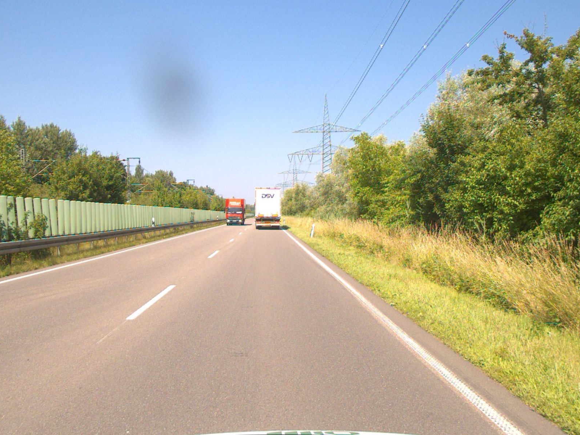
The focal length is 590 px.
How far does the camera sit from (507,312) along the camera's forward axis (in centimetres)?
939

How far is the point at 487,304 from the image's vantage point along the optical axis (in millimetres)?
10250

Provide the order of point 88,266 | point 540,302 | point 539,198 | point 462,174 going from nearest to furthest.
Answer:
point 540,302 < point 539,198 < point 88,266 < point 462,174

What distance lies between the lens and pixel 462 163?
19.5 meters

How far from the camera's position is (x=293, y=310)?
9433mm

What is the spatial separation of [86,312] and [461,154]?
1654 cm

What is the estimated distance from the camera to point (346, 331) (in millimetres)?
7889

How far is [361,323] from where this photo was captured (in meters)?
8.40

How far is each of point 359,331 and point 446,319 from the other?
1379 mm

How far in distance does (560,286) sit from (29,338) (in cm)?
713

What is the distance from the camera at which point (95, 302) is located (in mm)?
10222

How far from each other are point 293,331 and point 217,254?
1523cm

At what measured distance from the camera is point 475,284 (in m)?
11.8

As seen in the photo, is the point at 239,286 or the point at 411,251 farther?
the point at 411,251

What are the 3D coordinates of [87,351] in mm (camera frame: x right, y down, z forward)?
(-2255, 1424, 6508)

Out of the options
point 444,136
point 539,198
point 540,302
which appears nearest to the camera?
point 540,302

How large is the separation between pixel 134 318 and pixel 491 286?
6.35m

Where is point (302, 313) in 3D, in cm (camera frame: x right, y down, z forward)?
(19, 144, 927)

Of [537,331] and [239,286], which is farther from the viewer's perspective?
[239,286]

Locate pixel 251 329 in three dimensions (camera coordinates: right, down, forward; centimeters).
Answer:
(-51, 144, 789)

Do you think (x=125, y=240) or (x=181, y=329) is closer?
(x=181, y=329)

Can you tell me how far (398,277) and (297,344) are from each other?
8.30 metres

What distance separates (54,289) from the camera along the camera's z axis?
12.0 metres
